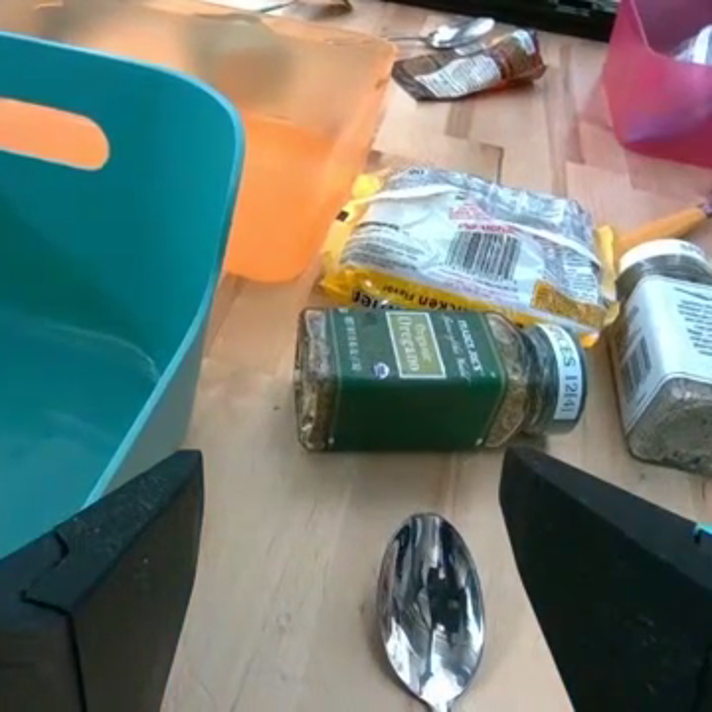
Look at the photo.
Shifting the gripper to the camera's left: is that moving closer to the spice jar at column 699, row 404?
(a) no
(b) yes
a
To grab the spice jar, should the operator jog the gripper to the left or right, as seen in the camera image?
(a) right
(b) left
a
